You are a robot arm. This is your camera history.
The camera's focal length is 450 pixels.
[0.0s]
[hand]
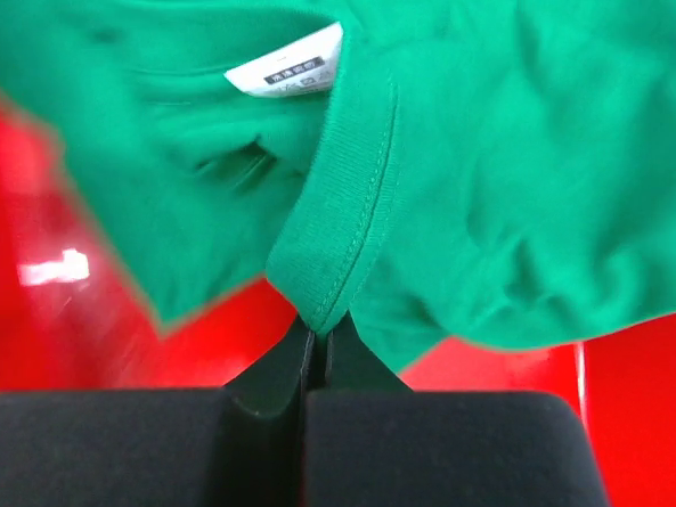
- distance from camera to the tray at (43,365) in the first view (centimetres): 16.0
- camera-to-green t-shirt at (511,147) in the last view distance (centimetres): 21.0
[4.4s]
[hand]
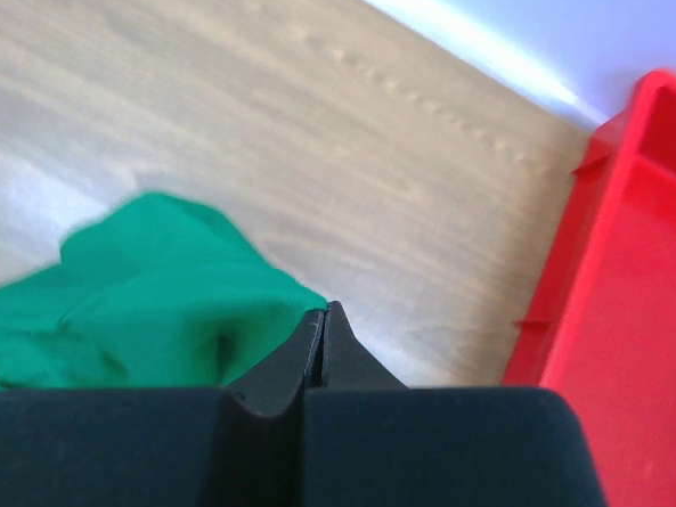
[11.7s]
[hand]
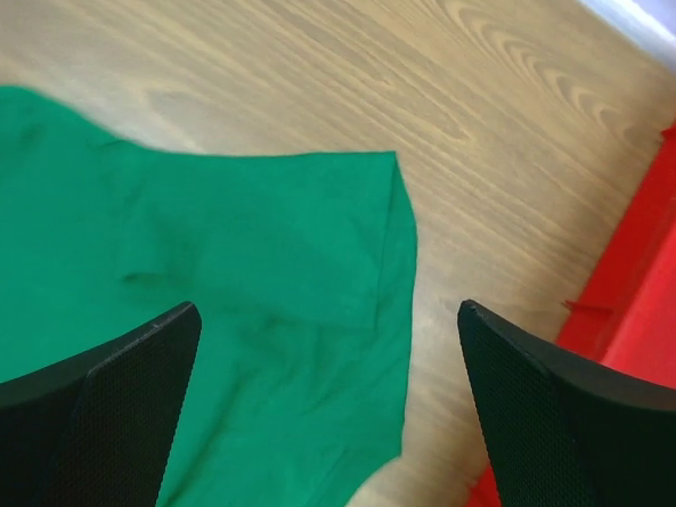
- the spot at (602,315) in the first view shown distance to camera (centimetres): 21.6
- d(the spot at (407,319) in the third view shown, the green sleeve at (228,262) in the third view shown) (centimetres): 12.5
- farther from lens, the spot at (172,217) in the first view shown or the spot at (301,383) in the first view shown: spot at (172,217) in the first view shown
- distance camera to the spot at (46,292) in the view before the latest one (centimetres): 30.5
